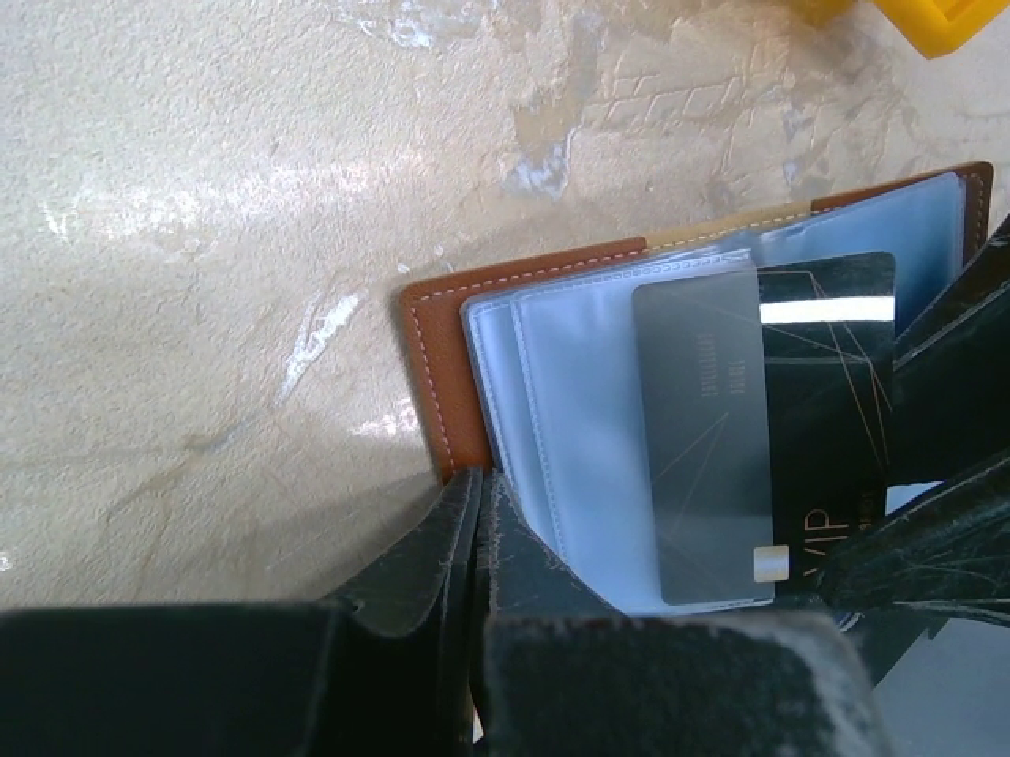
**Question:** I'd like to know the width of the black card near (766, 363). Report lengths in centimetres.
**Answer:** ~5.3 centimetres

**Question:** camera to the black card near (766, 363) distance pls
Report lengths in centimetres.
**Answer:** ~13.4 centimetres

